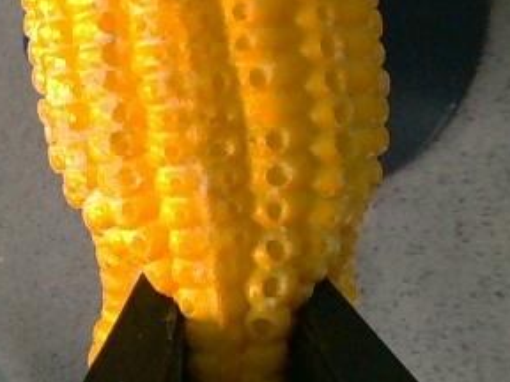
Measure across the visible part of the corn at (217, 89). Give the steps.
Physical size: about 4.5 cm
Opposite edges: (40, 110), (381, 71)
Apparent size = sqrt((381 - 40)^2 + (110 - 71)^2) = 343 px
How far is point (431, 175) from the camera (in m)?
0.28
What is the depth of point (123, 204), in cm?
8.6
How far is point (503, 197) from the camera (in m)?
0.25
